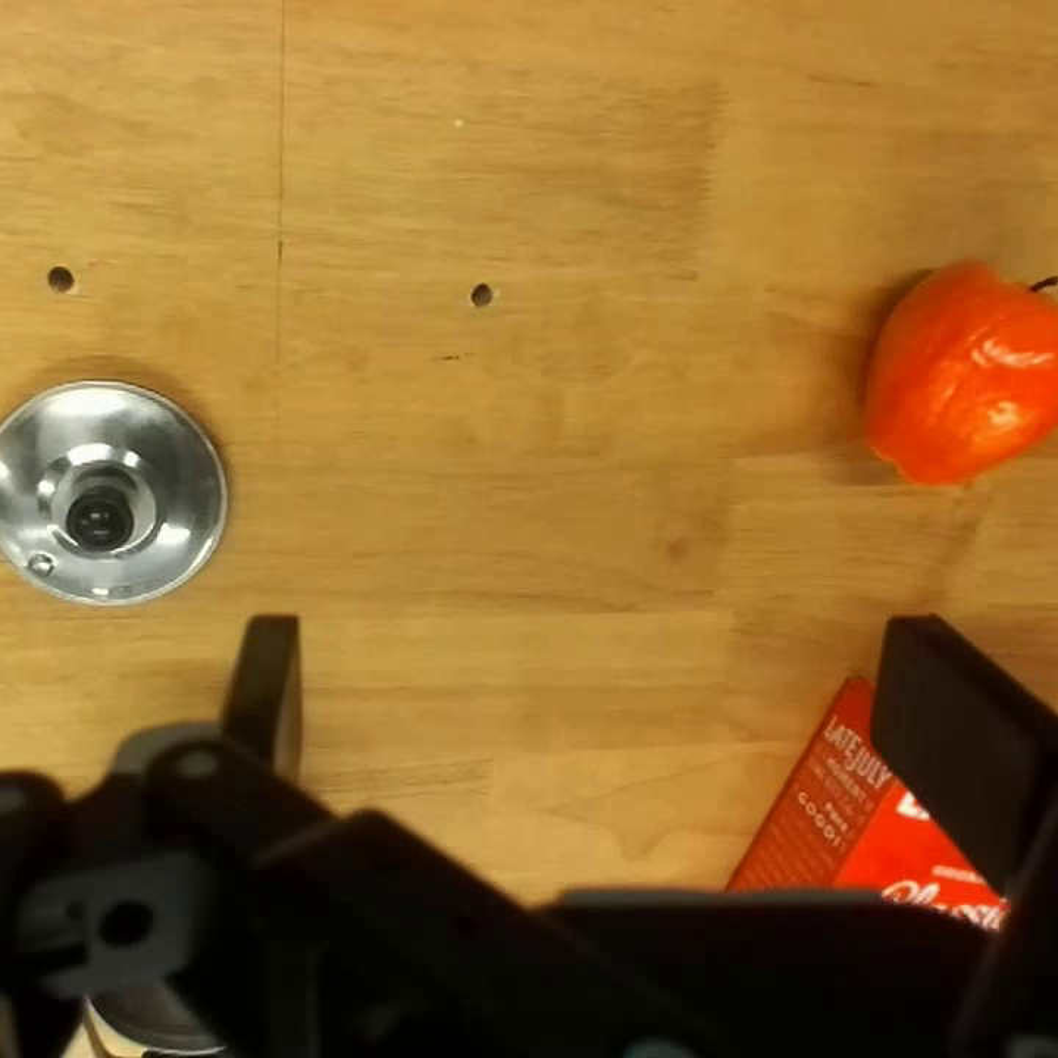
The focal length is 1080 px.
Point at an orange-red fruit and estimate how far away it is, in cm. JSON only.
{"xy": [983, 350], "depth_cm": 40.0}
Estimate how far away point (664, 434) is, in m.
0.460
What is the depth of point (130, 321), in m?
0.404
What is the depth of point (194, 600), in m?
0.457
